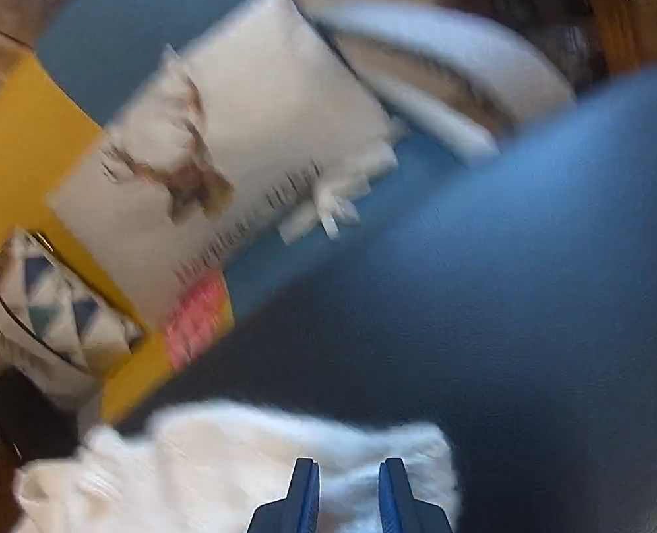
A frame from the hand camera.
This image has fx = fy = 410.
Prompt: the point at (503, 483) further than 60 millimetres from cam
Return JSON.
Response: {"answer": true}

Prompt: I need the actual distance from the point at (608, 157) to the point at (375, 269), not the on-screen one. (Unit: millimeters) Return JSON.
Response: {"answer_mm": 127}

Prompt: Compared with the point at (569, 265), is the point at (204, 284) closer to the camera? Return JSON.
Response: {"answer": false}

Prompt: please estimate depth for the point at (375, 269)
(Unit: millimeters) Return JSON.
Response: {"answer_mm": 192}

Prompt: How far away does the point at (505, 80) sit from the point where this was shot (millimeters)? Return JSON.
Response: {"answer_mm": 264}

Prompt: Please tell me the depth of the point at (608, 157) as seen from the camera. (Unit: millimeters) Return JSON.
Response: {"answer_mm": 153}

